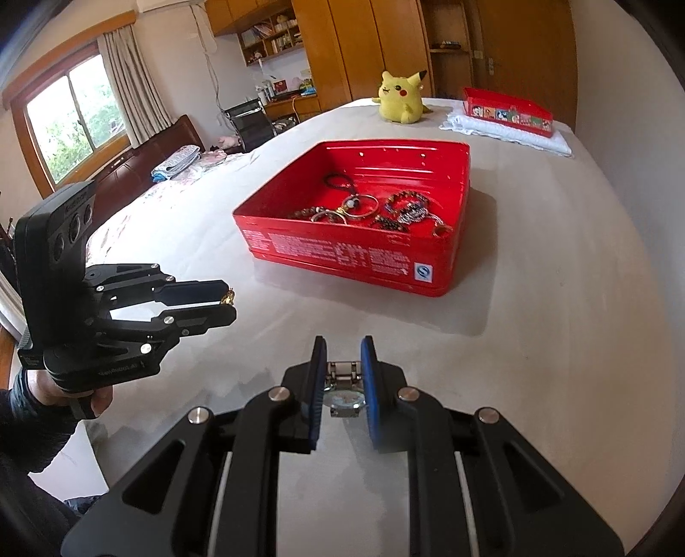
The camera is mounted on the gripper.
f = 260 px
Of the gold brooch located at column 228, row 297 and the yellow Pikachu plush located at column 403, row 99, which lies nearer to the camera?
the gold brooch
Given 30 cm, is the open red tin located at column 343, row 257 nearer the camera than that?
yes
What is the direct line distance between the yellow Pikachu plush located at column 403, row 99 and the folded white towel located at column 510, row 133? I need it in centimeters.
about 28.8 cm
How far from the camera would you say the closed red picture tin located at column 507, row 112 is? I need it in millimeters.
about 465 mm
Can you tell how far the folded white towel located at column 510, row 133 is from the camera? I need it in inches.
about 18.1 in
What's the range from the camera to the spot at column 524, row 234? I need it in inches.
about 10.2 in
